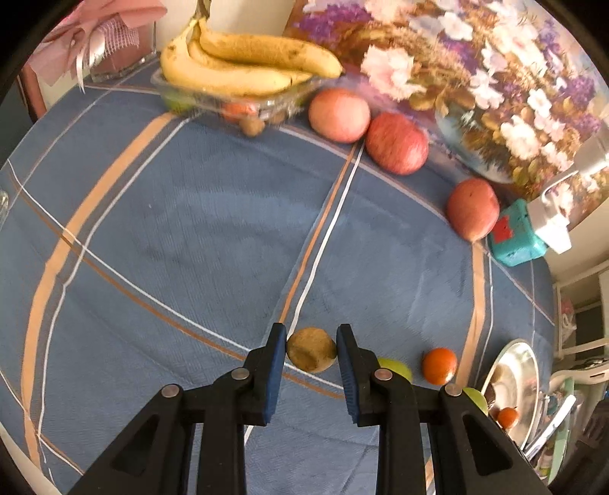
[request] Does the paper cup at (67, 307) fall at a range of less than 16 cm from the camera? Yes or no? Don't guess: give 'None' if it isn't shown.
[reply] None
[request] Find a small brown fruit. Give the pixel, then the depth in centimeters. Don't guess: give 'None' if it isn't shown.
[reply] (311, 349), 11 cm
